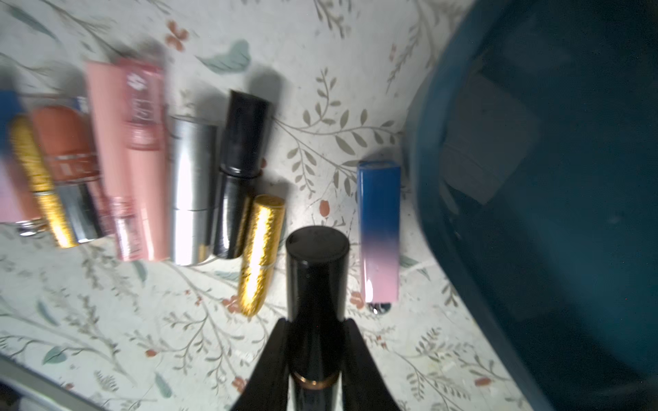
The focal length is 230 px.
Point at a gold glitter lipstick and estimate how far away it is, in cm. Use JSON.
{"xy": [268, 209], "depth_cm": 12.0}
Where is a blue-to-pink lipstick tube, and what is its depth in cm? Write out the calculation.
Position in the image: (378, 174)
Edge pixels: (360, 232), (399, 232)
Span in pixels = 399 - 360 = 39 px
True span ~ 1.9 cm
Depth = focal length * true span / span in pixels = 230 * 1.9 / 39 = 11.2 cm
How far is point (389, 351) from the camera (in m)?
0.158
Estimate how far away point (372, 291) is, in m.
0.123
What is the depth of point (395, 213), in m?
0.108
